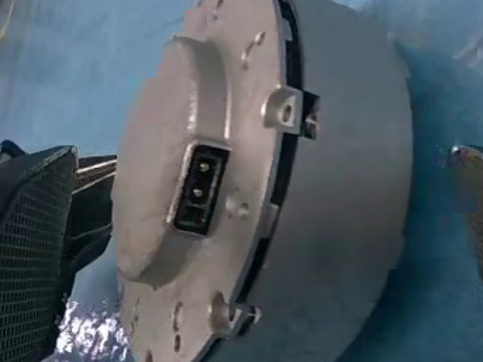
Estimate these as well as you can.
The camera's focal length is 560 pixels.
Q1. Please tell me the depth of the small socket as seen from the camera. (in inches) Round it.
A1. 4 inches

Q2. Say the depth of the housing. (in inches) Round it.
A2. 4 inches

